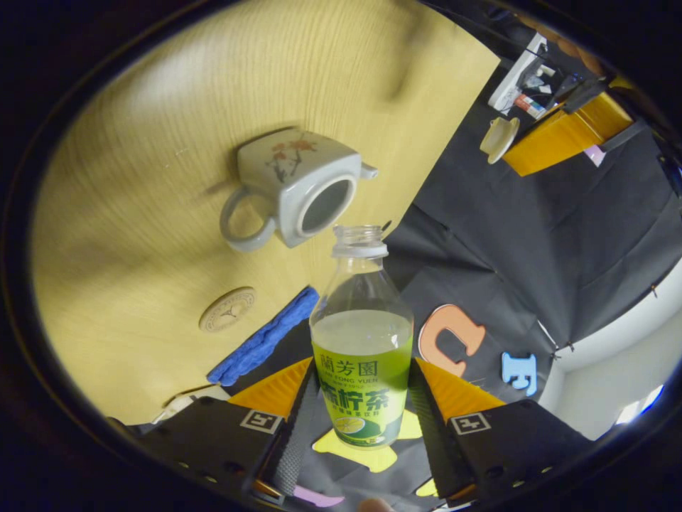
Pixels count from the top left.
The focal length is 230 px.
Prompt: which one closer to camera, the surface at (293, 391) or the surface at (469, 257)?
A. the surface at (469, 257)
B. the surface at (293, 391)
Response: B

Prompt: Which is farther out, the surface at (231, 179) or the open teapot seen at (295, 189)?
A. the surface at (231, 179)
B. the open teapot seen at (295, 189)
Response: A

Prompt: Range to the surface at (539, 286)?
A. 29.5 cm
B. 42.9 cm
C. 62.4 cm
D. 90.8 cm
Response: D

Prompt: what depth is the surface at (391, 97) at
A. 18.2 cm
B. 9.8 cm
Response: A

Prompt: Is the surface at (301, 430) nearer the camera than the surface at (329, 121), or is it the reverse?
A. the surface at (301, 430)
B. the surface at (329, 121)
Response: A

